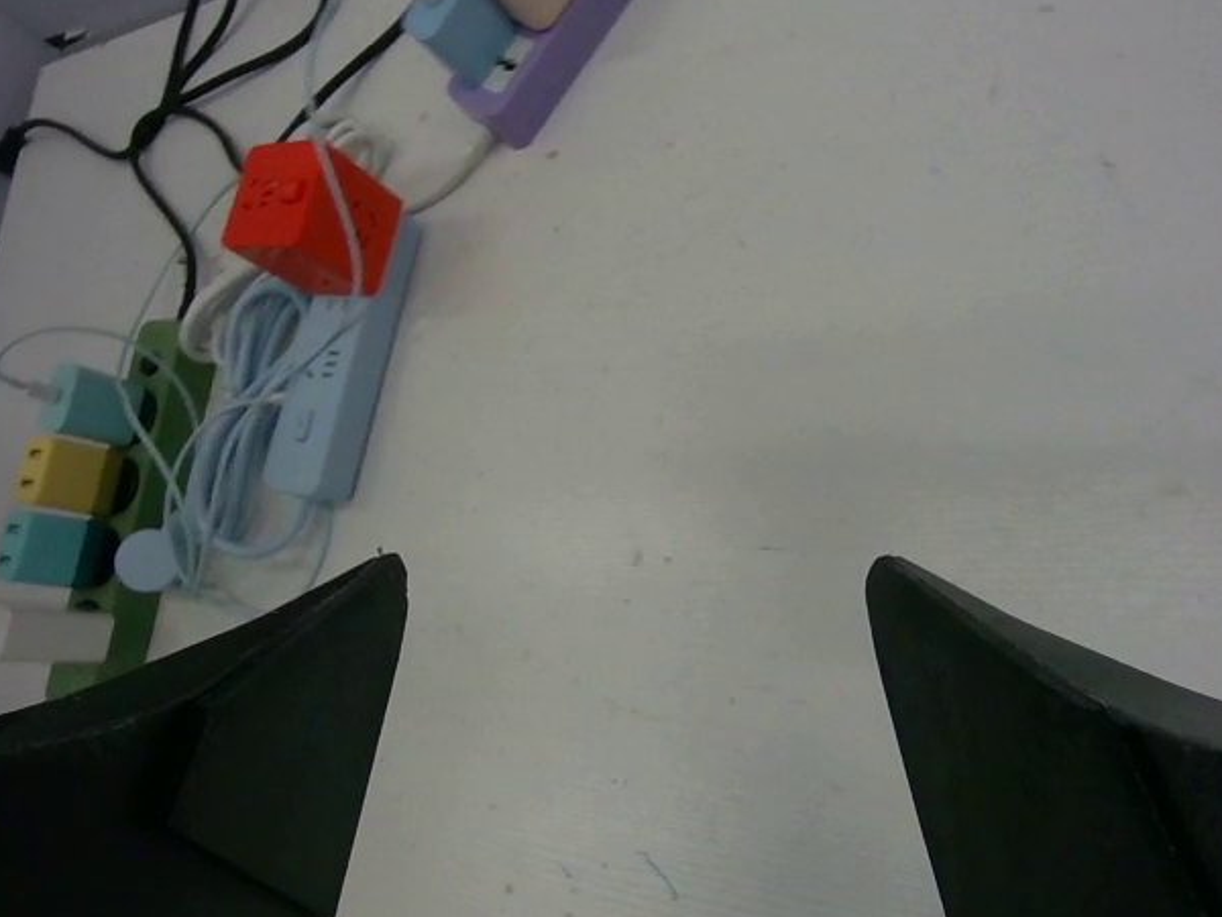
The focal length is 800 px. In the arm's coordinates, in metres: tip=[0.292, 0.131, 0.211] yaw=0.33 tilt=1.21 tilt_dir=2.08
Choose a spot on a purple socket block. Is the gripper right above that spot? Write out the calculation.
Purple socket block: pixel (516, 113)
Spot straight below the gripper: (852, 655)
Offset right in the image ≈ -0.150 m
Offset up in the image ≈ 0.289 m
Image right, in the arm's axes = (cos(yaw), sin(yaw)) = (cos(0.33), sin(0.33)) = (0.946, 0.324)
Image up, in the arm's axes = (-sin(yaw), cos(yaw)) = (-0.324, 0.946)
Move = offset right · image right + offset up · image up = -0.150 · (0.946, 0.324) + 0.289 · (-0.324, 0.946) = (-0.236, 0.225) m
Target = tip + move = (0.292, 0.131) + (-0.236, 0.225) = (0.056, 0.356) m
Distance to move = √((-0.236)² + 0.225²) = 0.326 m
Lined up (within 0.02 m)? 0.326 ≥ 0.02, so no
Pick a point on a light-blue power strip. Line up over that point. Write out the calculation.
Light-blue power strip: pixel (326, 418)
Spot straight below the gripper: (852, 655)
Offset right in the image ≈ -0.263 m
Offset up in the image ≈ 0.130 m
Image right, in the arm's axes = (cos(yaw), sin(yaw)) = (cos(0.33), sin(0.33)) = (0.946, 0.324)
Image up, in the arm's axes = (-sin(yaw), cos(yaw)) = (-0.324, 0.946)
Move = offset right · image right + offset up · image up = -0.263 · (0.946, 0.324) + 0.130 · (-0.324, 0.946) = (-0.291, 0.038) m
Target = tip + move = (0.292, 0.131) + (-0.291, 0.038) = (0.001, 0.169) m
Distance to move = √((-0.291)² + 0.038²) = 0.293 m
Lined up before the move (within 0.02 m)? 0.293 ≥ 0.02, so no
